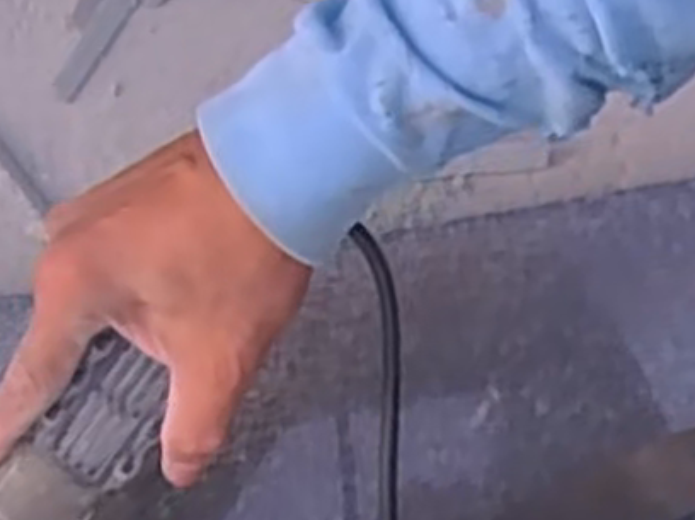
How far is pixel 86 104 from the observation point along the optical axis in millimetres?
624

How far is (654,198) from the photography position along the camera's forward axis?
61.1 centimetres

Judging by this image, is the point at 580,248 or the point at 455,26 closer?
the point at 455,26

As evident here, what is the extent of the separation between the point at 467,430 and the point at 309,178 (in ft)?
0.69

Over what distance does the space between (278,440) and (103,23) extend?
23.7 centimetres

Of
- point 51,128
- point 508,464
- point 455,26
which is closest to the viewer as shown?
point 455,26

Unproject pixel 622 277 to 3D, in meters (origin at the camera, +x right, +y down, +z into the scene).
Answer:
(0.127, 0.008, 0.601)

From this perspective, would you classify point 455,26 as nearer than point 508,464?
Yes

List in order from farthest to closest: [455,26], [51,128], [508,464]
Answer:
[51,128], [508,464], [455,26]

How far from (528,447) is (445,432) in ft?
0.12

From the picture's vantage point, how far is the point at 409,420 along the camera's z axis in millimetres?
559

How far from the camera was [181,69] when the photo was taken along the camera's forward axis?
636 mm

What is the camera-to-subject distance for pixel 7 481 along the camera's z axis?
1.391ft

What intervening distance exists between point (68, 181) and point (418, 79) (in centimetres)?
27.8

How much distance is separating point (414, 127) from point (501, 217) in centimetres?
22.0

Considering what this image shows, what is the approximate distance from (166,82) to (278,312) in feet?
0.85

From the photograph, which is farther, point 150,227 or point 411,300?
point 411,300

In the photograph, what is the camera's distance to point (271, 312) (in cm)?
40.7

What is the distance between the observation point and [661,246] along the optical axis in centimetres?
60.7

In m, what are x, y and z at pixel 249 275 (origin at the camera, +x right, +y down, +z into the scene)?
(-0.031, 0.005, 0.401)

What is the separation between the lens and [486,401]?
0.57 meters

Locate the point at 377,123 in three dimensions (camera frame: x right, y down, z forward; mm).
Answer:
(9, -41, 382)

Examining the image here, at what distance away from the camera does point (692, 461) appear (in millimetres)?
490
